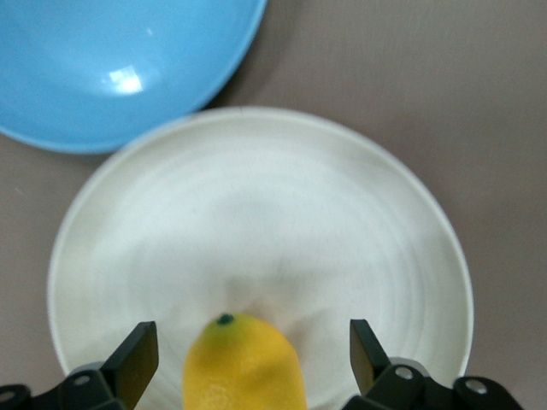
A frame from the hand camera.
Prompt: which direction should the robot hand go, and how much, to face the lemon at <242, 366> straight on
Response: Left by 0.5 centimetres and down by 1.3 centimetres

